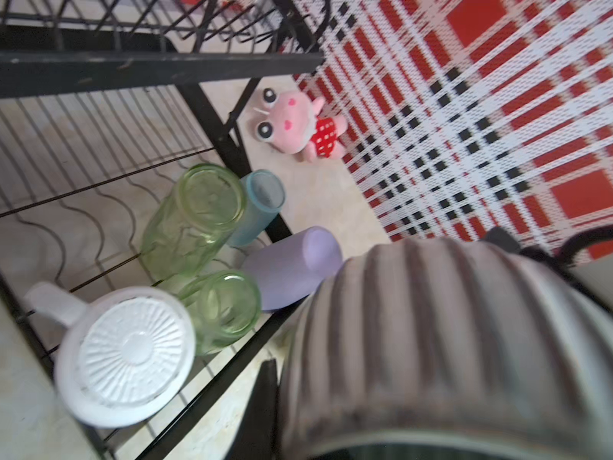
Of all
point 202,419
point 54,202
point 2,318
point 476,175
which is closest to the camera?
point 2,318

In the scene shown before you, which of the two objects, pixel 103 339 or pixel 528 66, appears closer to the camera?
pixel 103 339

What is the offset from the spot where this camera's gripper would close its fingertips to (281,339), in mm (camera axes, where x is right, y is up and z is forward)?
(-32, -108, 300)

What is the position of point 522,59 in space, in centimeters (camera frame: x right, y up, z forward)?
(37.0, 27.5, 47.5)

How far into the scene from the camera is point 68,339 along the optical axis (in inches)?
6.53

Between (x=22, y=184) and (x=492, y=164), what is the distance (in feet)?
2.449

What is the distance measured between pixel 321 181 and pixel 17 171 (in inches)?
19.01

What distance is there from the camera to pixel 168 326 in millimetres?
204

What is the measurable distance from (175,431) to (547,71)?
735 mm

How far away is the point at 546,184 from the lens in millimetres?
533

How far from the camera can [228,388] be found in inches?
12.70

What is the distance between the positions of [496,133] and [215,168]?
0.563 meters

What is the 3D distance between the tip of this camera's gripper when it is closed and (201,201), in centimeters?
15.6

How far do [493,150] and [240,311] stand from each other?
1.899 ft

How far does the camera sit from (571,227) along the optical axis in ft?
1.776

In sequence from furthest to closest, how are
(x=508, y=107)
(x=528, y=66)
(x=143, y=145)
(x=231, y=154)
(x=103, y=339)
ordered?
(x=508, y=107), (x=528, y=66), (x=231, y=154), (x=143, y=145), (x=103, y=339)

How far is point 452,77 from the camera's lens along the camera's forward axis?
0.535 meters

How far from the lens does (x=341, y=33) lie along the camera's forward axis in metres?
0.608

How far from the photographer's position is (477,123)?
54.7 centimetres

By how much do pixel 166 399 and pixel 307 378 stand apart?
183 mm

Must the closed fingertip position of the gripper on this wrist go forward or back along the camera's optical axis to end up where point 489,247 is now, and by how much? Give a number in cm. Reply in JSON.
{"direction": "back", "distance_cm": 1.7}

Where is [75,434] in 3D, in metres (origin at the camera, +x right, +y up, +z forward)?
(-0.214, -0.176, 0.222)

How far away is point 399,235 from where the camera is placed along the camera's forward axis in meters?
0.749

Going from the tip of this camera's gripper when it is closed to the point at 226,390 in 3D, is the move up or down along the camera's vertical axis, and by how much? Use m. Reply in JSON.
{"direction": "down", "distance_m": 0.141}

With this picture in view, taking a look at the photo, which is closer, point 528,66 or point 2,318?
point 2,318

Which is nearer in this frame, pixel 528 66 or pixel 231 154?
pixel 231 154

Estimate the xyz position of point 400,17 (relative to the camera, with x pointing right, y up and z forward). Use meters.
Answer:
(0.188, 0.403, 0.538)
